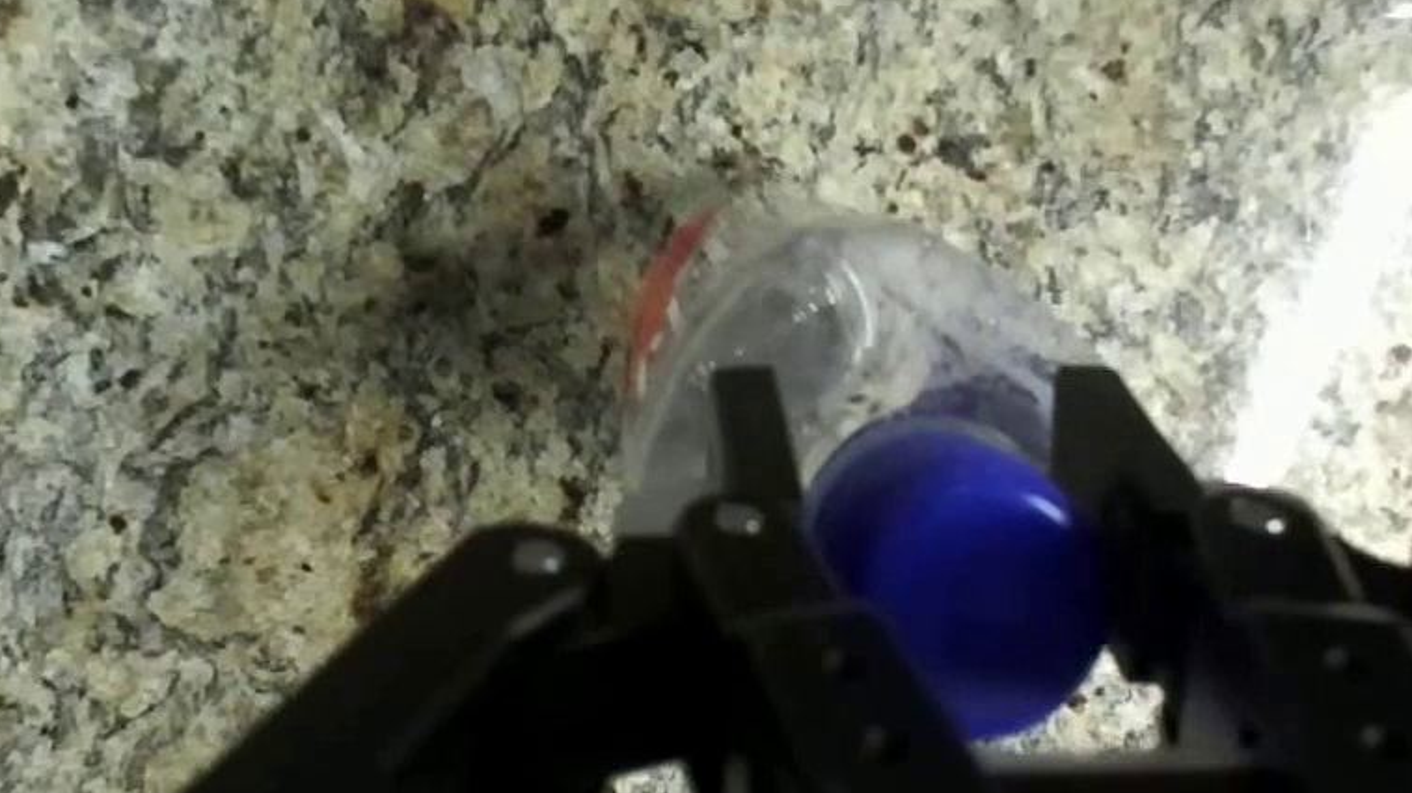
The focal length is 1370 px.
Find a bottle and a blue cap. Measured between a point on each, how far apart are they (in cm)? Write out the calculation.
Bottle: pixel (908, 347), depth: about 18.2 cm
Blue cap: pixel (949, 533), depth: about 13.9 cm
Difference across the image: about 1.9 cm
Depth difference = 18.2 - 13.9 = 4.3 cm
Total distance = sqrt(difference across the image^2 + depth difference^2) = sqrt(1.9^2 + 4.3^2) = 4.7 cm
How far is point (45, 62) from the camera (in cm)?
29.7
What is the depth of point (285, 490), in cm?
31.6
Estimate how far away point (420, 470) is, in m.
0.317
